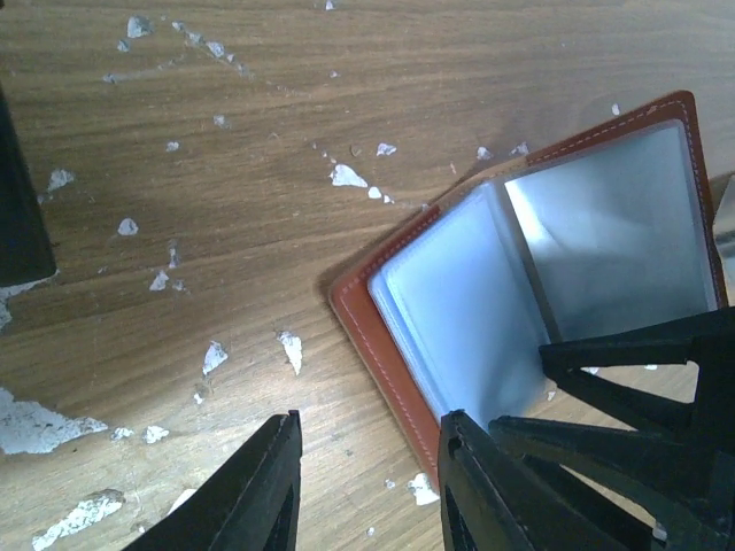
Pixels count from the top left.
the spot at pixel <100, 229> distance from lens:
11.2 cm.
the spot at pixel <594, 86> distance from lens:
22.4 cm.
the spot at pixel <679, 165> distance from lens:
16.9 cm.
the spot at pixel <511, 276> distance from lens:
18.5 cm.
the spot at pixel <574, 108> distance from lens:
21.6 cm.
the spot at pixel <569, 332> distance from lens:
19.8 cm.
